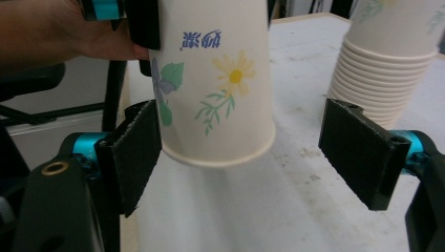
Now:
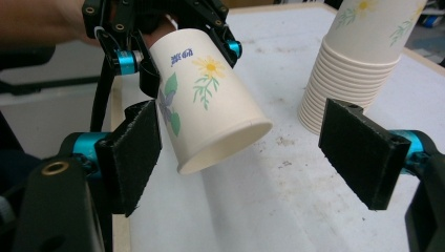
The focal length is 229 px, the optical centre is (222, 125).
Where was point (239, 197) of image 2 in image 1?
[264, 220]
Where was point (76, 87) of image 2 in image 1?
[89, 113]
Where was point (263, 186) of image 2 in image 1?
[291, 205]
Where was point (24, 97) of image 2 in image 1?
[41, 125]
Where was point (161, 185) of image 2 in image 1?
[173, 209]
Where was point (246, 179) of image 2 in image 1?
[269, 197]
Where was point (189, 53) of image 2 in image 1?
moved
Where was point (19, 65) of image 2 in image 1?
[29, 90]
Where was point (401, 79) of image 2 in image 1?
[430, 79]
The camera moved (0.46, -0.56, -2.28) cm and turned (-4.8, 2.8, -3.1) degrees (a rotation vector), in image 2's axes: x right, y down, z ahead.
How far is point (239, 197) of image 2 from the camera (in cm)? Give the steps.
Same point in image 1: (264, 220)
Lens distortion: small
With the camera's turn undone = (264, 220) rotated by (4.8, -2.8, 3.1) degrees = (247, 199)
Parallax in x = 247 - 239 = 8 px, too small to triangulate
Estimated depth ~ 21.5 cm
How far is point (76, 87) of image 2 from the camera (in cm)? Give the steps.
Same point in image 1: (89, 113)
Lens distortion: small
With the camera's turn undone = (89, 113) rotated by (4.8, -2.8, 3.1) degrees = (74, 85)
Parallax in x = 74 - 76 = -2 px, too small to triangulate
Estimated depth ~ 127.2 cm
